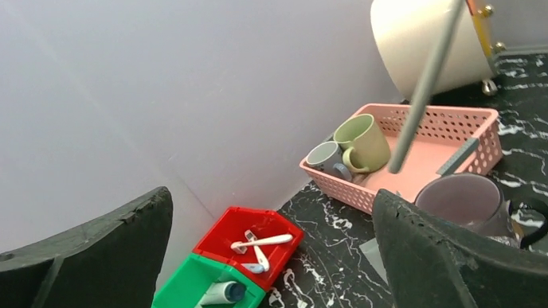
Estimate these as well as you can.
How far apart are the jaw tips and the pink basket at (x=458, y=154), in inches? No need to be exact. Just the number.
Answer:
16
